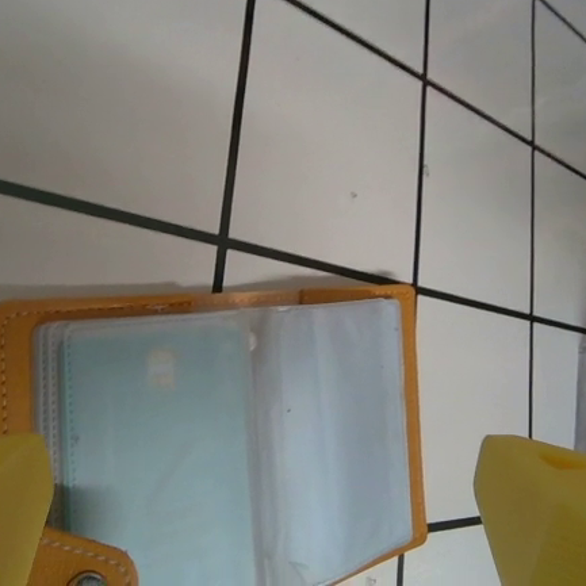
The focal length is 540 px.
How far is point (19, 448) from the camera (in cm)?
8.5
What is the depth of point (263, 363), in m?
0.173
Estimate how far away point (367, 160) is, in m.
0.223
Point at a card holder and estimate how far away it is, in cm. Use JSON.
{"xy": [29, 329], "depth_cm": 13.8}
